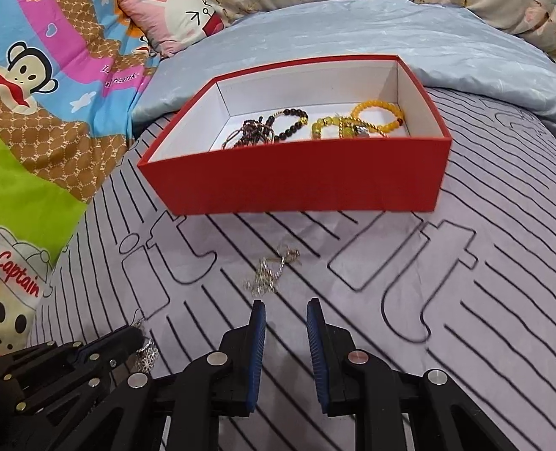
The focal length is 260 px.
Q1. Who's closer to the camera, the surface at x=478, y=121 or the surface at x=336, y=352?
A1. the surface at x=336, y=352

Q2. Give me the depth of the surface at x=400, y=107.
A2. roughly 263 mm

Q3. Tell me the distance from the camera to the surface at x=77, y=252.
A3. roughly 251 mm

Q4. Could you tell me how far apart the surface at x=478, y=121 and the surface at x=212, y=72 really are?
A4. roughly 416 mm

Q5. quick check: the surface at x=213, y=90 or the surface at x=212, y=72 closer to cam?
A5. the surface at x=213, y=90

Q6. Compute the depth of the surface at x=65, y=253 in camera coordinates.
A6. roughly 257 mm

